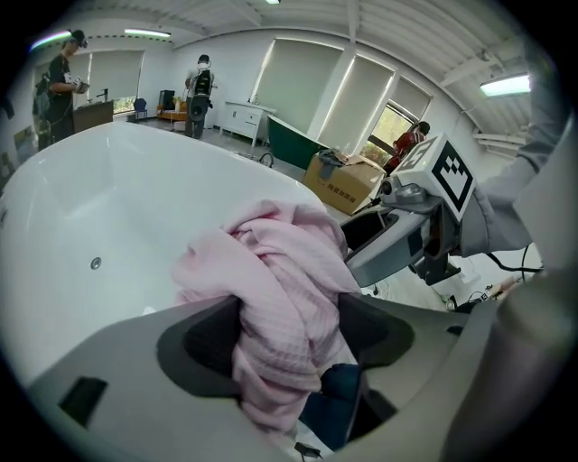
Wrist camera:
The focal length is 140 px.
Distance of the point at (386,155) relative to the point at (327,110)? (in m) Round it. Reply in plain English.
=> I get 1.5 m.
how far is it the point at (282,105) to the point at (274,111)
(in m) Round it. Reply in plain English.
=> Around 0.3 m, point to point.
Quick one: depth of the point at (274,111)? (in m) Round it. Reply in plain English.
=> Roughly 2.3 m.
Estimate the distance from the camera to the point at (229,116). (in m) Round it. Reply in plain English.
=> Approximately 2.2 m.
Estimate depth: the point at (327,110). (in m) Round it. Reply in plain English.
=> The camera is 2.1 m from the point at (327,110).
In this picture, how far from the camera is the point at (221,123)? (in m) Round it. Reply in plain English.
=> The depth is 2.4 m.
